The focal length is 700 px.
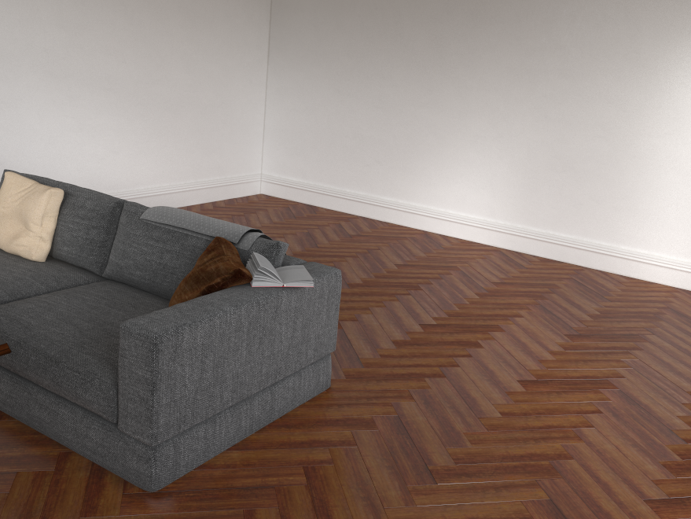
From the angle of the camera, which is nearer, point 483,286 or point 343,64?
point 483,286

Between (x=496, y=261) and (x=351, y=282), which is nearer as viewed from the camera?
(x=351, y=282)

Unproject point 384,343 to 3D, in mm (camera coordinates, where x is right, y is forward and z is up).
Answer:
(241, 4274, -514)

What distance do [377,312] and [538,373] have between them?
3.94 ft

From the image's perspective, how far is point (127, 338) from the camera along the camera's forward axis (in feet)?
8.30

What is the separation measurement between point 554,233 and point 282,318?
421 cm

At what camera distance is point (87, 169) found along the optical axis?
6292 mm

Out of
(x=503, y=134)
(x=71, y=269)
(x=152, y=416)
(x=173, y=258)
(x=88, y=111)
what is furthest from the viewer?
(x=503, y=134)

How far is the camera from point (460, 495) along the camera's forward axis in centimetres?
281

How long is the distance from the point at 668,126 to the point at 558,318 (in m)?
2.16

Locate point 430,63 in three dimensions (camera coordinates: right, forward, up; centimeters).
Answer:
(85, 698, 196)

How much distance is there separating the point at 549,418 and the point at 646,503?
2.32 feet

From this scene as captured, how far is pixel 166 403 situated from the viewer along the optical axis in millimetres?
2585

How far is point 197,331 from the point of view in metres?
2.64

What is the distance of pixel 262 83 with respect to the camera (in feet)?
26.4

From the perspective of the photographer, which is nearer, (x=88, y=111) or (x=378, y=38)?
(x=88, y=111)

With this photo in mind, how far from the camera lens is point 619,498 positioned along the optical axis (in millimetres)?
2895

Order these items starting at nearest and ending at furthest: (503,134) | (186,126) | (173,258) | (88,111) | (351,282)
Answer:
1. (173,258)
2. (351,282)
3. (88,111)
4. (503,134)
5. (186,126)

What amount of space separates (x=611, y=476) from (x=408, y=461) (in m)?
0.90

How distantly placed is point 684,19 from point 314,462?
4920mm

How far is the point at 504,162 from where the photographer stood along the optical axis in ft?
22.2

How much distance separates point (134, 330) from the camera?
2.51 metres

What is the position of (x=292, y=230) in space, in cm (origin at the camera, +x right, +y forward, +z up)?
(-51, 680, 28)
